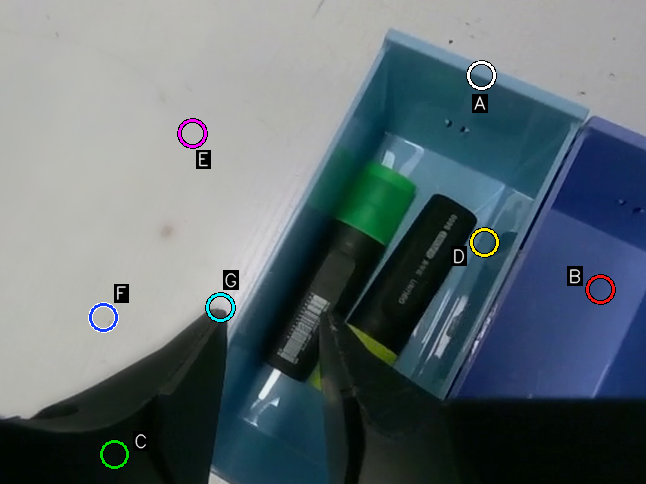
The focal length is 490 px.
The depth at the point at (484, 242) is 235 millimeters.
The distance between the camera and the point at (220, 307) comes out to 242 millimeters.
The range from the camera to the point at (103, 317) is 244 millimeters.
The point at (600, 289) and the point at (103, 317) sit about 239 millimeters from each other.
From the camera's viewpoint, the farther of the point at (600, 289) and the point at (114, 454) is the point at (600, 289).
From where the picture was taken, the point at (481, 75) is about 176 millimeters away.
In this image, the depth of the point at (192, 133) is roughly 260 millimeters.
